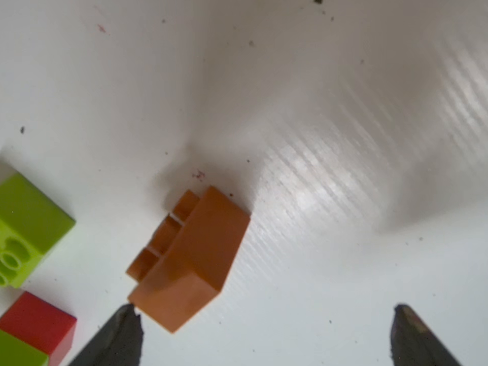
1. Is the gap between the fingertips and the small orange square brick smaller than 5 cm?
Yes
